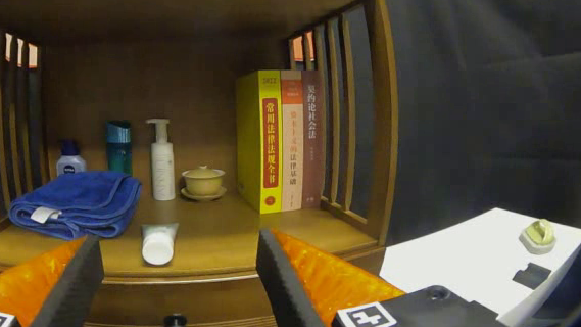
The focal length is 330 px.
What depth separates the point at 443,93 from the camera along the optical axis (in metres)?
1.409

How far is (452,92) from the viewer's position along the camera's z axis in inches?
54.11

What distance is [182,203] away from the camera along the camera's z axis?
2.143 feet

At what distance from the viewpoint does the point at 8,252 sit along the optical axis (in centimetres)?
31.6

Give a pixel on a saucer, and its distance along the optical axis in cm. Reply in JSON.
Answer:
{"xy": [203, 198], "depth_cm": 66.6}

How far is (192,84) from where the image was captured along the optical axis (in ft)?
2.304

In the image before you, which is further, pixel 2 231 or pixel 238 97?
pixel 238 97

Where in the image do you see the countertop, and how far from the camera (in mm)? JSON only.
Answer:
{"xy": [224, 238], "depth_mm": 492}

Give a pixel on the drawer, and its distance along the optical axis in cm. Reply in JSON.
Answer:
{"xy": [132, 305], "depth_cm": 34.4}

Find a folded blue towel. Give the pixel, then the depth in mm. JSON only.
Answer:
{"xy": [76, 203], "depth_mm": 423}

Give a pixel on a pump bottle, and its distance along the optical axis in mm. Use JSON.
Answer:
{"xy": [161, 160], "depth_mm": 655}

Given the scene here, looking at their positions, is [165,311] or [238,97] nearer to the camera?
[165,311]

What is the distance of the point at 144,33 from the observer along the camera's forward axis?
0.560 m

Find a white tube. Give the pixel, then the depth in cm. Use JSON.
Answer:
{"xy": [158, 243], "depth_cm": 38.4}

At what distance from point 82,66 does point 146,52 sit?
0.508ft

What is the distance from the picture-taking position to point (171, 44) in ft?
2.206

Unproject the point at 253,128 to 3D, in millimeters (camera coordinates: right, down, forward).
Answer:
(-68, -75, 616)

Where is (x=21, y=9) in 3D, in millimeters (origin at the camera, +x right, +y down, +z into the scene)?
(-362, -241, 303)

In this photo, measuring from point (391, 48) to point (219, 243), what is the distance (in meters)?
0.395

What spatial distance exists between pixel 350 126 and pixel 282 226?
214 mm

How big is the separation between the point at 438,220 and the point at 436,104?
0.594 m

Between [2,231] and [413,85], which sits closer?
[2,231]

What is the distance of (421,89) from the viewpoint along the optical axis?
1496 millimetres
